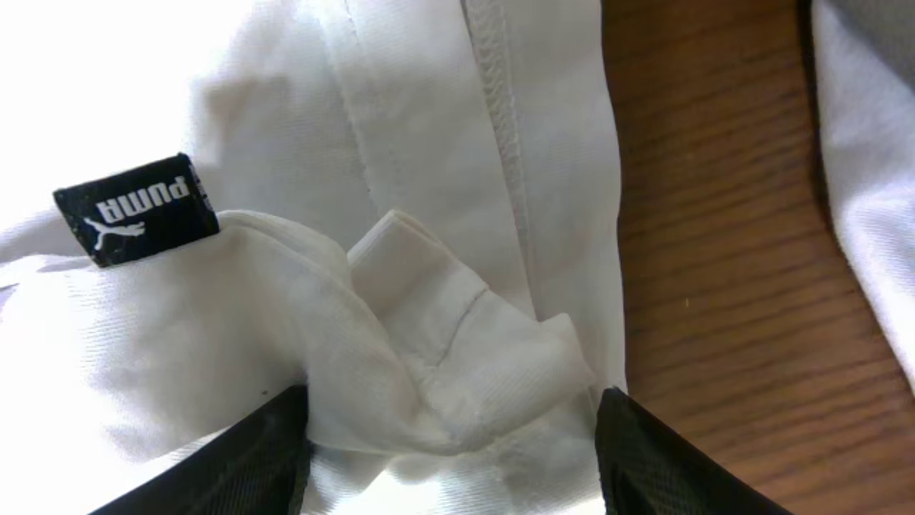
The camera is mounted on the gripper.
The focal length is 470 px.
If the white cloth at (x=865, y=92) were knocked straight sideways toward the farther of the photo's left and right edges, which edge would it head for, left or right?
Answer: left
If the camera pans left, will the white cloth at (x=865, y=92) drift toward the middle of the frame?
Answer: no
